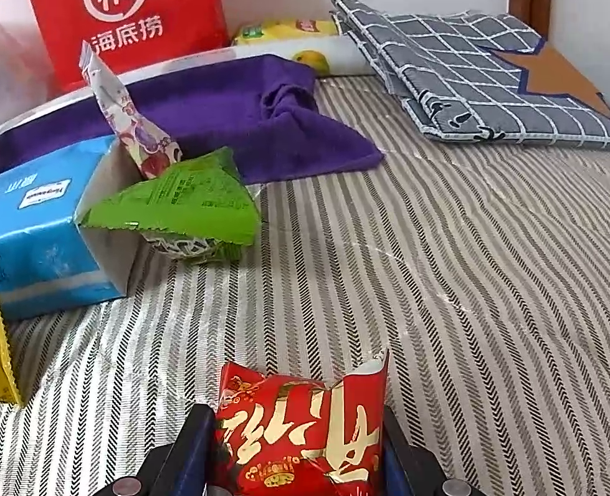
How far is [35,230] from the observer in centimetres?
13.3

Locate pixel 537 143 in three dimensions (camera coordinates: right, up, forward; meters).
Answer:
(0.188, 0.094, 0.265)

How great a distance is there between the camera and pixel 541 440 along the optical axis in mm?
105

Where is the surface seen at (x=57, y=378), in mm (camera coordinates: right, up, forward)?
(-110, -53, 136)

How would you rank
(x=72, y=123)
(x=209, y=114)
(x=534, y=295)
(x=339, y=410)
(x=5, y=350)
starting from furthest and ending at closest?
(x=72, y=123) → (x=209, y=114) → (x=534, y=295) → (x=5, y=350) → (x=339, y=410)

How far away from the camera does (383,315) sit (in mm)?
152

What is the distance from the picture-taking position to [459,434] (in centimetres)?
11.1

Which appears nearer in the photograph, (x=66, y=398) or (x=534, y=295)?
(x=66, y=398)

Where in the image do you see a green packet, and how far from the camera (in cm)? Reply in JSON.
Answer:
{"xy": [183, 204], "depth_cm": 13.9}

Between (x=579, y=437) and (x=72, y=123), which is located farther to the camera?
(x=72, y=123)

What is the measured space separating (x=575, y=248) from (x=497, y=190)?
63 mm

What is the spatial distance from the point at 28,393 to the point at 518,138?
348 millimetres

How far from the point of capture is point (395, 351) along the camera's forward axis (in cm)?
13.8

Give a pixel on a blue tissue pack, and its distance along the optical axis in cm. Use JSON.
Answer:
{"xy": [17, 240], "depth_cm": 13.3}

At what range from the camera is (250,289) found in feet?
0.555

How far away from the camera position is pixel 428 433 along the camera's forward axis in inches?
4.44

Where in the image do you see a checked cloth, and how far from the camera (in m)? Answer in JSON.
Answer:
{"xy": [478, 66], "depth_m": 0.339}

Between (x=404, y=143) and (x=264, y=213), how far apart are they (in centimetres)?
12.5

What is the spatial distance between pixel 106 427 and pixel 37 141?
384 mm

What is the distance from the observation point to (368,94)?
0.359 metres
